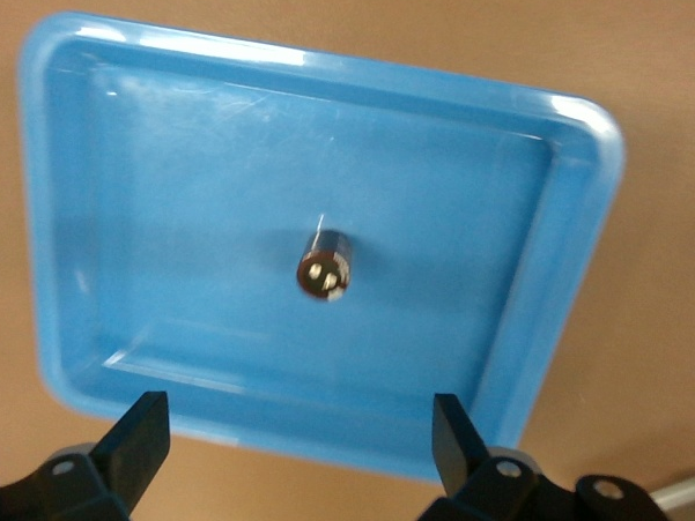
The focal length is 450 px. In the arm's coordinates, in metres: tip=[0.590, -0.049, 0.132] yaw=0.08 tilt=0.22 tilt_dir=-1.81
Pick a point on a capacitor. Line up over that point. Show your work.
Capacitor: at (323, 272)
Where the gripper would land: (328, 277)
Offset right in the picture ~ 0.002 m
Offset up in the picture ~ 0.024 m
Picture right, in the arm's axes = (cos(yaw), sin(yaw)) = (cos(0.08), sin(0.08)) = (0.997, 0.080)
Picture up, in the arm's axes = (-sin(yaw), cos(yaw)) = (-0.080, 0.997)
Move = offset right * picture right + offset up * picture up = 0.002 * (0.997, 0.080) + 0.024 * (-0.080, 0.997) = (0.000, 0.024) m
Target = tip + move = (0.590, -0.049) + (0.000, 0.024) = (0.590, -0.025) m
Length of the move = sqrt(0.000**2 + 0.024**2) = 0.024 m
Lined up before moving (within 0.02 m)? 0.024 >= 0.02, so no
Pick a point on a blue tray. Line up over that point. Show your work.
Blue tray: at (190, 156)
Where the gripper would land: (328, 277)
Offset right in the picture ~ -0.085 m
Offset up in the picture ~ 0.082 m
Picture right, in the arm's axes = (cos(yaw), sin(yaw)) = (cos(0.08), sin(0.08)) = (0.997, 0.080)
Picture up, in the arm's axes = (-sin(yaw), cos(yaw)) = (-0.080, 0.997)
Move = offset right * picture right + offset up * picture up = -0.085 * (0.997, 0.080) + 0.082 * (-0.080, 0.997) = (-0.091, 0.075) m
Target = tip + move = (0.590, -0.049) + (-0.091, 0.075) = (0.499, 0.026) m
Length of the move = sqrt((-0.091)**2 + 0.075**2) = 0.118 m
Lined up before moving (within 0.02 m)? 0.118 >= 0.02, so no
